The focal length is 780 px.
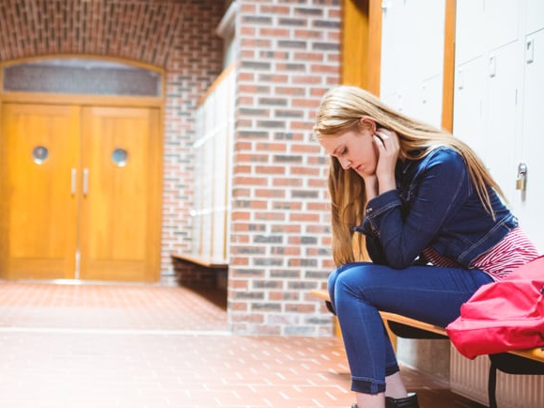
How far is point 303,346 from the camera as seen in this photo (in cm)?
484

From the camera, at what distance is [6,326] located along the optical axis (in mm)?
5069

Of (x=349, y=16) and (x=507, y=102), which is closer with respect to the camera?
(x=507, y=102)

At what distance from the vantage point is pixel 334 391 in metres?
3.49

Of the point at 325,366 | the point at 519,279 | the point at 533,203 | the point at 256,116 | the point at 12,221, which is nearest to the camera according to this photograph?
the point at 519,279

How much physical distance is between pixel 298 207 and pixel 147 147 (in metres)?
4.63

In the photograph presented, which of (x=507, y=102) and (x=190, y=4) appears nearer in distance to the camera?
(x=507, y=102)

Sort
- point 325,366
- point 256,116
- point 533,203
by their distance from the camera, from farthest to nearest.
point 256,116, point 325,366, point 533,203

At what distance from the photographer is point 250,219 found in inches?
209

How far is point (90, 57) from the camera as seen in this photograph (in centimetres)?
935

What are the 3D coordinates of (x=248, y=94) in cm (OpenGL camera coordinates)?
(-16, 74, -530)

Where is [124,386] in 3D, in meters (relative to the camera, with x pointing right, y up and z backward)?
(-0.65, -0.80, -3.38)

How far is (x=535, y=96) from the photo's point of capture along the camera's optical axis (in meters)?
2.85

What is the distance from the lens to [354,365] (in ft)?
7.72

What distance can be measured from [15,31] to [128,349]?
592 centimetres

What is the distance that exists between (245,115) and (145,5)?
14.8 ft

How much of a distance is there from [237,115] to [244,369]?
6.54 feet

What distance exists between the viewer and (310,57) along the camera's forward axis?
540cm

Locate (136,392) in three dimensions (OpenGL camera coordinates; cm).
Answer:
(-57, -80, -328)

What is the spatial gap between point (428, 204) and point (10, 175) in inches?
311

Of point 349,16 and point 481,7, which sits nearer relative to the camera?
point 481,7

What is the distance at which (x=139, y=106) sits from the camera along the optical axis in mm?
9601

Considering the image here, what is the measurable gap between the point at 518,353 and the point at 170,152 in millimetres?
7747
